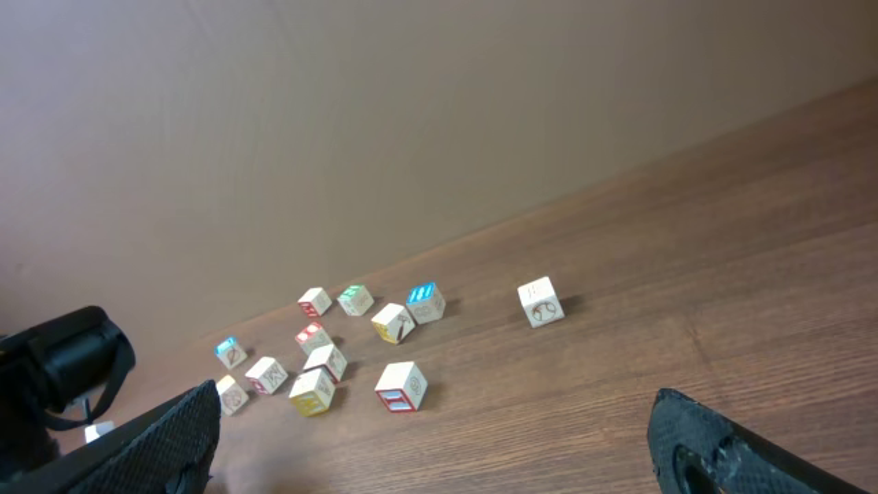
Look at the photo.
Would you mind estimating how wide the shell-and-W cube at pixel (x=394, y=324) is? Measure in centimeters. Somewhere near 4.0 cm.
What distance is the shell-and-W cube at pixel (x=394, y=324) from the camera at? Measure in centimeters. 47.3 cm.
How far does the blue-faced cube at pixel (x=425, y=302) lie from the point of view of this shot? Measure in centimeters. Roughly 47.4 cm from the viewpoint.
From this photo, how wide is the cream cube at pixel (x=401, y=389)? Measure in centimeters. My estimate is 4.2 cm.
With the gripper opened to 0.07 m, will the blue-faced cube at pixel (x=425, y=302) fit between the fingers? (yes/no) yes
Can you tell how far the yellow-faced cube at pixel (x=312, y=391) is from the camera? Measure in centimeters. The camera is 42.3 cm from the yellow-faced cube at pixel (x=312, y=391).
